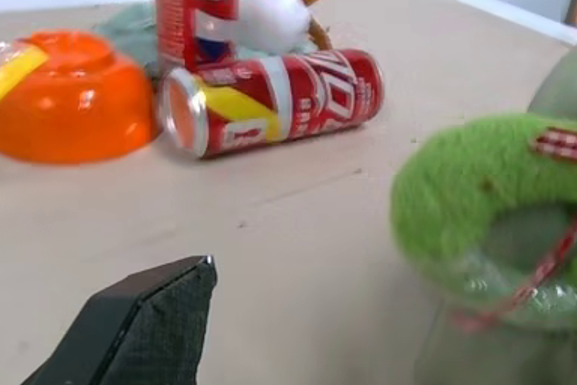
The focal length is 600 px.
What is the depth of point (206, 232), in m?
0.31
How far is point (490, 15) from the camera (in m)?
0.82
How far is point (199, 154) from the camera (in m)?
0.35
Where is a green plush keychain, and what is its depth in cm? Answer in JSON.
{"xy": [576, 179], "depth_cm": 15.4}
